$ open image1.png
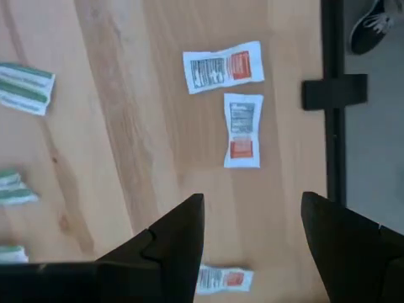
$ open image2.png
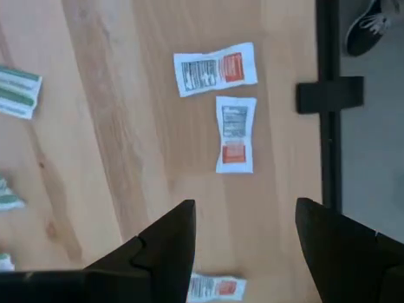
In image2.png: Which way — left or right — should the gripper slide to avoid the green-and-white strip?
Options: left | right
right
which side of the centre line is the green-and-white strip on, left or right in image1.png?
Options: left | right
left
